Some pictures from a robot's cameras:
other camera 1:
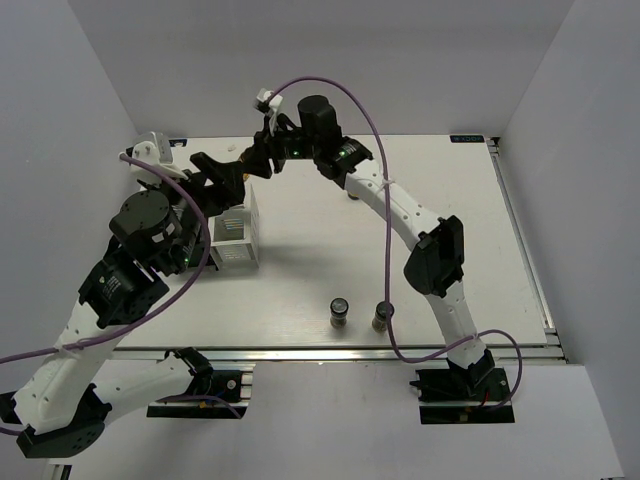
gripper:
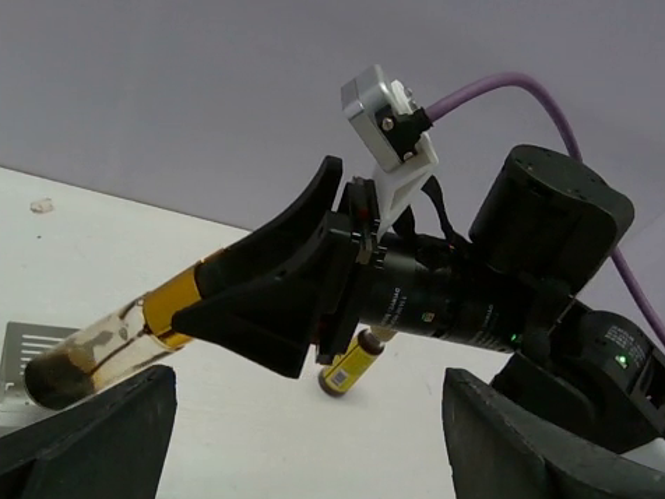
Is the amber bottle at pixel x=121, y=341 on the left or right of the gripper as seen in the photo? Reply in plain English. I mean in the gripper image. The side of the gripper that the amber bottle at pixel x=121, y=341 is on is the left.
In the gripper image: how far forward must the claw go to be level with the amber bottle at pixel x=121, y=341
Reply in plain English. For the fingertips to be even with the amber bottle at pixel x=121, y=341, the arm must advance 12.8 centimeters.
